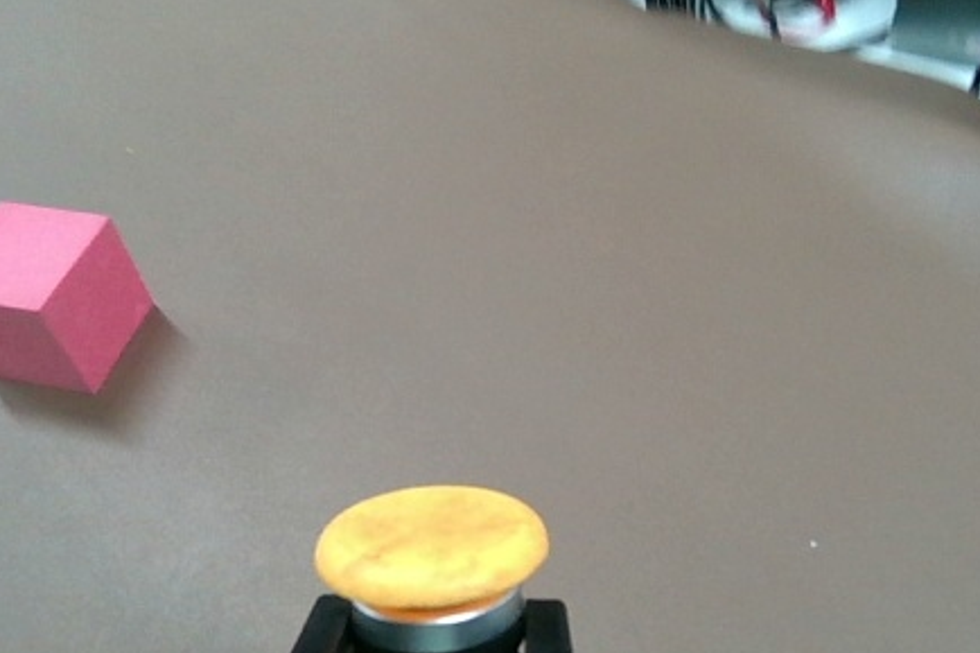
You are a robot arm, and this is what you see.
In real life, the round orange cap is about 3.7 centimeters long.
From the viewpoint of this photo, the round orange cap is 13.5 centimeters away.
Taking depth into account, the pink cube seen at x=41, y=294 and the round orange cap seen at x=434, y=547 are 29.2 centimeters apart.
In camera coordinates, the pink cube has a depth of 36.0 centimeters.
